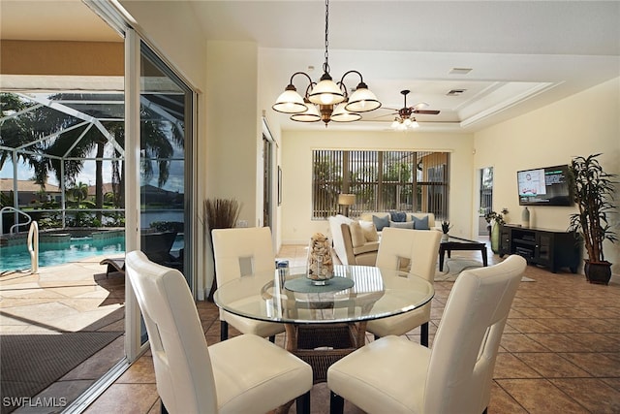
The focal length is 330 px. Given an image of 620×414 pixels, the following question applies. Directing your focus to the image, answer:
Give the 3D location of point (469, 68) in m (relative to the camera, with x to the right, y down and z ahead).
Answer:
(2.25, -1.95, 4.64)

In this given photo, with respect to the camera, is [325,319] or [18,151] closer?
[325,319]

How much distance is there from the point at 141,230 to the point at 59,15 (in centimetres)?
189

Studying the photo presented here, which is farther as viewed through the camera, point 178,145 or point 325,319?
point 178,145

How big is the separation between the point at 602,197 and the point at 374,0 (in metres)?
4.75

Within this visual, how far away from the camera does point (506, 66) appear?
179 inches

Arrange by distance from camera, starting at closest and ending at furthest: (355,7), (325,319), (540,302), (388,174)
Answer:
(325,319) < (355,7) < (540,302) < (388,174)

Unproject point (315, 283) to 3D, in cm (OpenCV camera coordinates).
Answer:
(3, 46, 198)

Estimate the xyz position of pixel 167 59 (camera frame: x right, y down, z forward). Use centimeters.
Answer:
(-123, -127, 283)

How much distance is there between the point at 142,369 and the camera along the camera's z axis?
227cm

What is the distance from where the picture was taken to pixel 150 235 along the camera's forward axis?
2.71 meters

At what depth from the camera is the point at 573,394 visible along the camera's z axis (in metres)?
2.05

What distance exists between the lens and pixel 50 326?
9.09 ft

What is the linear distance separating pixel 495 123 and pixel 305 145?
4.57 m

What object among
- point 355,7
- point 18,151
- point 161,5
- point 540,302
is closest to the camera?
point 18,151

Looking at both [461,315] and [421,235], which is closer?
[461,315]

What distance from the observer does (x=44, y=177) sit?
2324mm

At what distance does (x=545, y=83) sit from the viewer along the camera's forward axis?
525 cm

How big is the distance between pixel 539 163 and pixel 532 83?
1.65 meters

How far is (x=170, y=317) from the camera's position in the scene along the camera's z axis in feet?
3.55

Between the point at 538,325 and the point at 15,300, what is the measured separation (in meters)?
4.66

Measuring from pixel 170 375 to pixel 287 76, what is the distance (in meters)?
4.61

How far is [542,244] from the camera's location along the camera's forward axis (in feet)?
18.6
